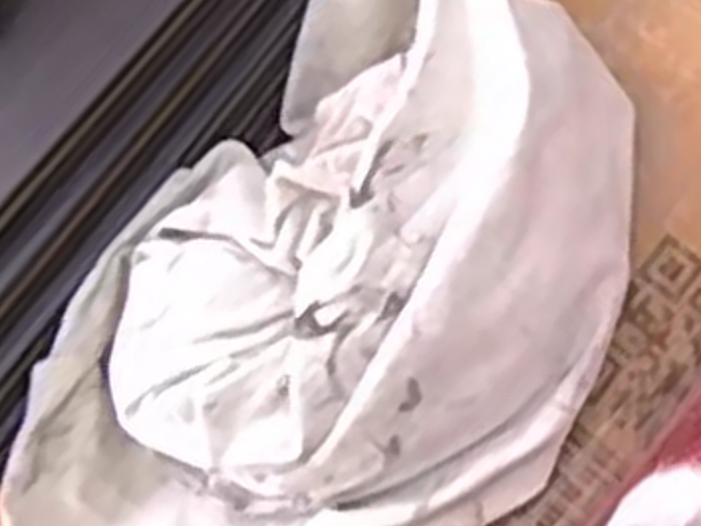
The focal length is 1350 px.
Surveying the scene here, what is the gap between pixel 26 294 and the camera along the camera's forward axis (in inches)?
14.32

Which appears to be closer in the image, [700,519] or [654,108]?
[700,519]

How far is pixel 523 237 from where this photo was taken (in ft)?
1.114

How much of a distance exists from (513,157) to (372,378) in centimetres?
6.5

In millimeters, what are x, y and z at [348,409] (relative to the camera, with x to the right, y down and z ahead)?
(0, 36, 341)

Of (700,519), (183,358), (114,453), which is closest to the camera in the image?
(700,519)

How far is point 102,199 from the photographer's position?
0.368 metres

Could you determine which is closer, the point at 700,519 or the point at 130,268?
the point at 700,519

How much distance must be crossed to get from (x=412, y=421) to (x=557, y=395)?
3.9 centimetres

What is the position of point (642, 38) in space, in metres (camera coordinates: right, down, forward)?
(0.087, -0.067, 0.395)

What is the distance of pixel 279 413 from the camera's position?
0.341m

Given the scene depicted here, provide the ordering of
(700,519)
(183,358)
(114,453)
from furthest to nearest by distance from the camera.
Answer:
1. (114,453)
2. (183,358)
3. (700,519)

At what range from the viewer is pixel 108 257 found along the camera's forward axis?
14.52 inches

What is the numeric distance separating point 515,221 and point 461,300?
0.024 m

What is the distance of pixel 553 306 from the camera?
0.348 meters

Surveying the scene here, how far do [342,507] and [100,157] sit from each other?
0.368ft

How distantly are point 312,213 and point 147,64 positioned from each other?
0.062 m

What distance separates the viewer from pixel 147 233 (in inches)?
14.22

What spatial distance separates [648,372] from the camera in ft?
1.219

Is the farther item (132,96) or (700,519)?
(132,96)

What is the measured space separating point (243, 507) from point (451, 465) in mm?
58

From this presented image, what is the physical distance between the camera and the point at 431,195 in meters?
0.342

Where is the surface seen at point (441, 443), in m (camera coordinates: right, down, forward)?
(0.024, 0.047, 0.358)
